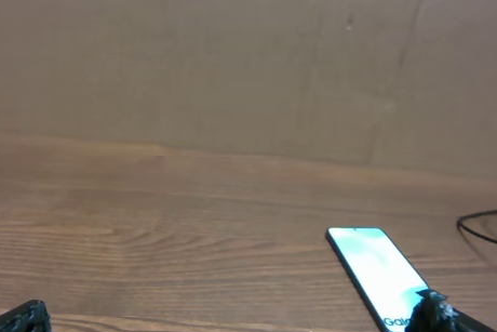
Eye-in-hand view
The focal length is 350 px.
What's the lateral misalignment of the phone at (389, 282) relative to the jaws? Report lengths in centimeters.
Right 17.3 centimeters
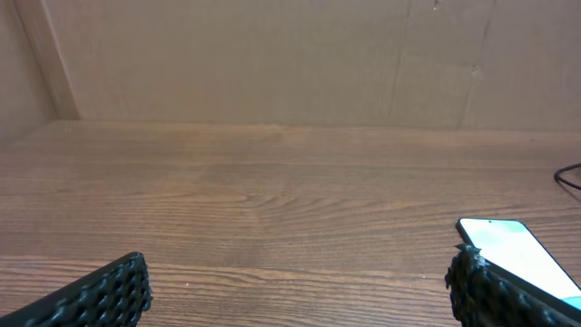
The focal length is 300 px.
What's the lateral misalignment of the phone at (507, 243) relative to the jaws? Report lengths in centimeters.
Right 23.0 centimeters
